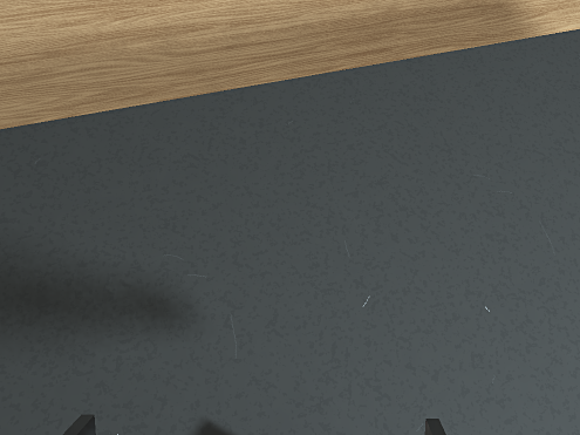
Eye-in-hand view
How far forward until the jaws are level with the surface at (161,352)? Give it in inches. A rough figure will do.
Around 3 inches.
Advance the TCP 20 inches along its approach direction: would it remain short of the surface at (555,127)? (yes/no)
No.
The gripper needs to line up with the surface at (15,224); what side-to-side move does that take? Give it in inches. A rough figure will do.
6 inches to the left.
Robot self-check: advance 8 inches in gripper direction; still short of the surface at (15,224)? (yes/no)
No.
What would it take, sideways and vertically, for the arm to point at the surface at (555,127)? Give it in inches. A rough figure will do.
8 inches to the right and 4 inches up.
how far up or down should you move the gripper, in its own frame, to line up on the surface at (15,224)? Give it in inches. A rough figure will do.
2 inches up.
